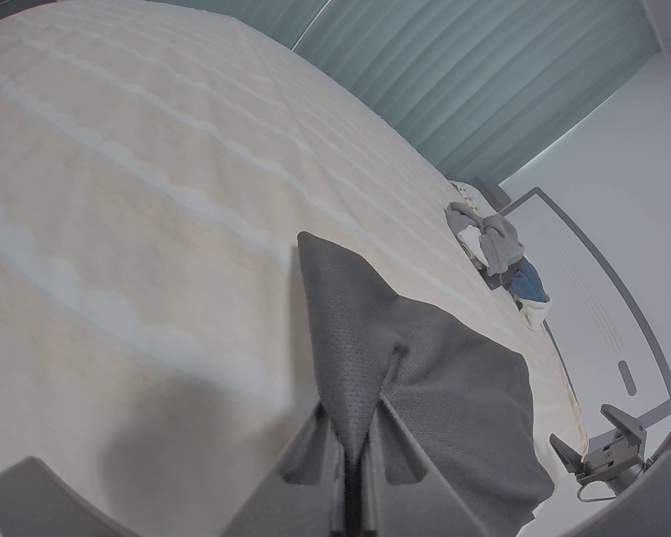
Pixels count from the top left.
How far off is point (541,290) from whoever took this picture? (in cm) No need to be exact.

approximately 56 cm

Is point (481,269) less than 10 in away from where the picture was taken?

no

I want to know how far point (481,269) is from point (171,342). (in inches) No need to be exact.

approximately 21 in

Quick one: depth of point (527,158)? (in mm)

approximately 1309 mm

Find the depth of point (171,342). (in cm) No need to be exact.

approximately 8 cm

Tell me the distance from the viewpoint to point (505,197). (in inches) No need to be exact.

approximately 55 in

